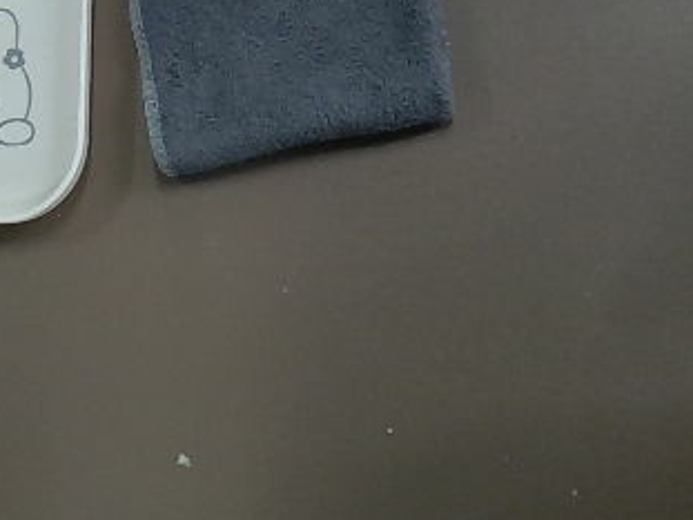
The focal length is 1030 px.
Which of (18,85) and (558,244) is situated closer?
(558,244)

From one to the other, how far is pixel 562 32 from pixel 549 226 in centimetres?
7.5

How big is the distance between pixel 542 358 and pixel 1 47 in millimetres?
266

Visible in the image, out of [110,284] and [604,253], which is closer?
[604,253]

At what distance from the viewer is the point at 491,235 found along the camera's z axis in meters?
0.39

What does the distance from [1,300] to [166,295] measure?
0.247 feet

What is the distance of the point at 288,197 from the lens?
0.41m

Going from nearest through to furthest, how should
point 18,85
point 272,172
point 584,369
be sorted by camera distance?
point 584,369, point 272,172, point 18,85

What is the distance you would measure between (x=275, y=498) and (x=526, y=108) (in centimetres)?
17.8

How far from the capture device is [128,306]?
420 mm

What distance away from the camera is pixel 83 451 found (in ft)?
1.37

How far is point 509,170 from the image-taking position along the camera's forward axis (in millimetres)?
395

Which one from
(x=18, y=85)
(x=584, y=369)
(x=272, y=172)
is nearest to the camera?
(x=584, y=369)

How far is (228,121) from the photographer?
0.41m

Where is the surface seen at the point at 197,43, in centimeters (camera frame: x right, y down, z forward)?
(-6.1, -8.9, 41.7)

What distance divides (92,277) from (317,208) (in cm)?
10.0

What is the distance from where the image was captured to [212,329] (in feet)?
1.35

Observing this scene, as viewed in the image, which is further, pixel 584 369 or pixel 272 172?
pixel 272 172

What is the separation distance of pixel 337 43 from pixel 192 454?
6.77 inches

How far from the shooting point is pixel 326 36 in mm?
405

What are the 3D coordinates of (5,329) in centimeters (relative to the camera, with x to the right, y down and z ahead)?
(-14.5, 2.9, 43.0)

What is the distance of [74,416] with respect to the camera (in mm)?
420

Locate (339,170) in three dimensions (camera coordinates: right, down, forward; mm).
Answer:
(-3, -35, 408)
